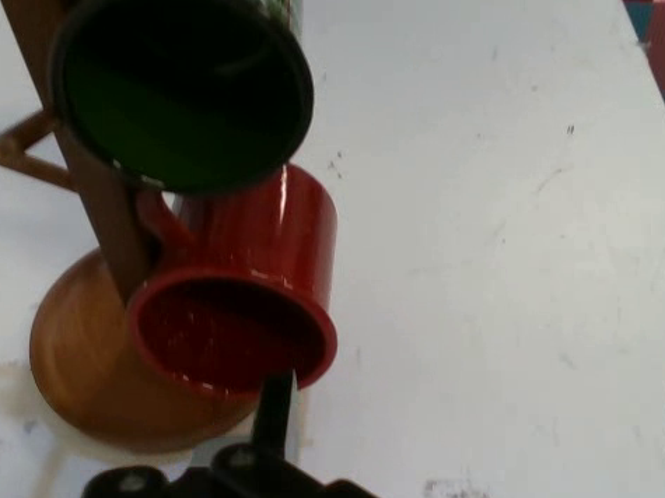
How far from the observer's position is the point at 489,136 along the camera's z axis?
596 mm

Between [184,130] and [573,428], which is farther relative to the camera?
[573,428]

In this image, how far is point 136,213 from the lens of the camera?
0.388 metres

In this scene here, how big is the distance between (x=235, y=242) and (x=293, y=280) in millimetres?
32

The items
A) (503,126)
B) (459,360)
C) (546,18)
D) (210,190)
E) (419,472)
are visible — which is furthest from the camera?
(546,18)

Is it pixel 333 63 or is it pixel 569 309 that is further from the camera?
pixel 333 63

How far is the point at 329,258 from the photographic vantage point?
0.418 m

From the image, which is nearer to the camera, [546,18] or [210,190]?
[210,190]

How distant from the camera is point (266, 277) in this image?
1.200 feet

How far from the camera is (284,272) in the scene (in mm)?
374

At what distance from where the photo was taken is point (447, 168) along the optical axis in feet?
1.897

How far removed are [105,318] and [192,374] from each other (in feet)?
0.303

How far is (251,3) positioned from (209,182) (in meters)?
0.077

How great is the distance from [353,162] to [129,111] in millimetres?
274

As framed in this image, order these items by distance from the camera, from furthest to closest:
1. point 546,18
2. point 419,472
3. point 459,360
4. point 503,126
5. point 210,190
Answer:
point 546,18 > point 503,126 > point 459,360 > point 419,472 > point 210,190

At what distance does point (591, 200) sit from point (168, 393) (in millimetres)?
295

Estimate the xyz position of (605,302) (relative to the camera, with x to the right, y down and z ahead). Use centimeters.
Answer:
(16.1, 3.2, 50.3)

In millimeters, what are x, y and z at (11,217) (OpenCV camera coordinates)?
(-215, -21, 570)

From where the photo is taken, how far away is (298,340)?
17.13 inches

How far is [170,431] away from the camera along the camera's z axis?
17.56 inches

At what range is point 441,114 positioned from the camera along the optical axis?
61.3 centimetres

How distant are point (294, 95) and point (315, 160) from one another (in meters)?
0.289

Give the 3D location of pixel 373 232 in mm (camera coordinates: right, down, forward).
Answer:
(26, -10, 547)
